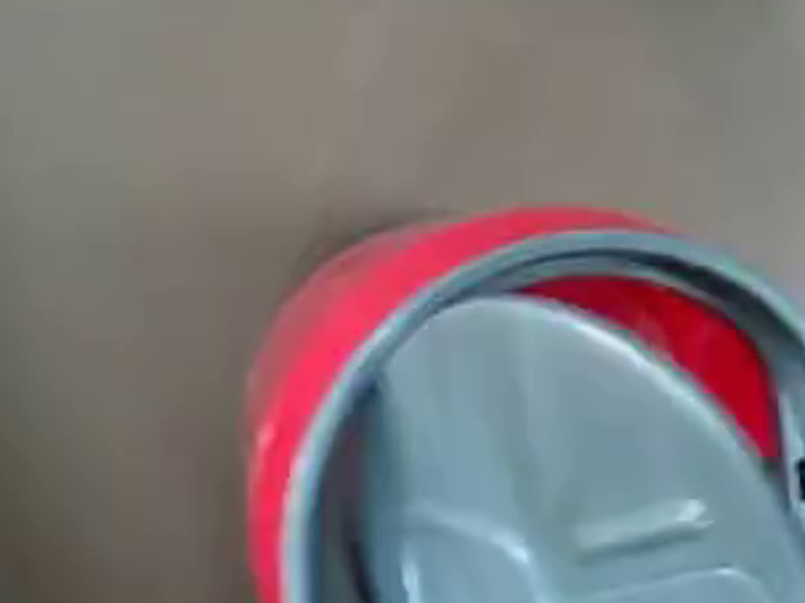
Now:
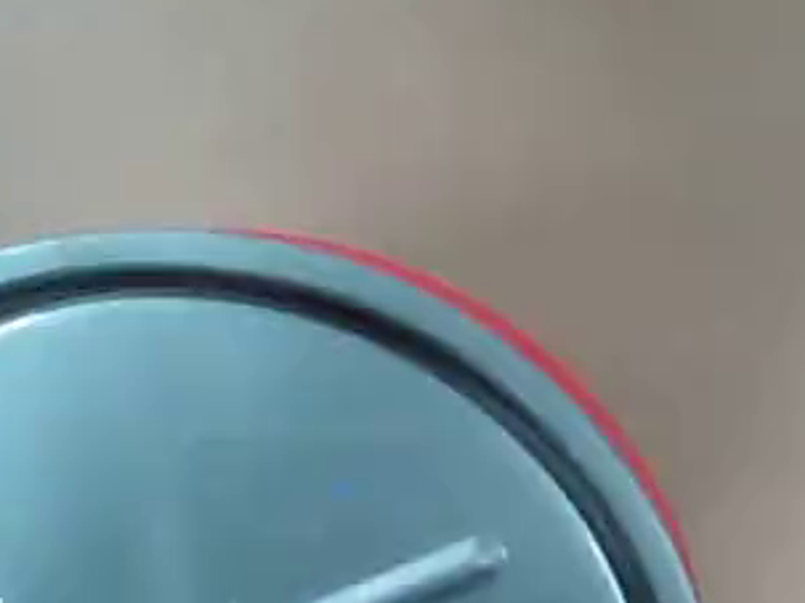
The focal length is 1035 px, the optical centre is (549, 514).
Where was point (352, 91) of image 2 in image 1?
[470, 50]
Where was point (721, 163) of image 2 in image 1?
[741, 116]
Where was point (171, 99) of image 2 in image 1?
[328, 51]
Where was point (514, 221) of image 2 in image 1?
[591, 159]
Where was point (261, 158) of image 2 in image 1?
[400, 103]
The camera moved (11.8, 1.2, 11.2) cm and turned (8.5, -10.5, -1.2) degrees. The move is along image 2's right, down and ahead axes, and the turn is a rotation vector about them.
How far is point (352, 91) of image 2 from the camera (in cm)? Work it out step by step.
Same point in image 1: (470, 50)
Lens distortion: small
Corrected for the turn = (470, 50) rotated by (-8.5, 10.5, 1.2) degrees = (667, 224)
Parallax in x = 667 - 352 = 315 px
Pixels from centre = 667 - 549 = 118 px
Depth = (focal length * move right - pixels from centre * move ahead) / parallax = (1035 * 11.8 - 118 * 11.2) / 315 = (12213 - 1321.6) / 315 = 10891.4 / 315 = 34.6 cm
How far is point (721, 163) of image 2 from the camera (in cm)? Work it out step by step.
Same point in image 1: (741, 116)
Lens distortion: small
Corrected for the turn = (741, 116) rotated by (-8.5, 10.5, 1.2) degrees = (940, 275)
Parallax in x = 940 - 721 = 219 px
Pixels from centre = 940 - 549 = 391 px
Depth = (focal length * move right - pixels from centre * move ahead) / parallax = (1035 * 11.8 - 391 * 11.2) / 219 = (12213 - 4379.2) / 219 = 7833.8 / 219 = 35.8 cm
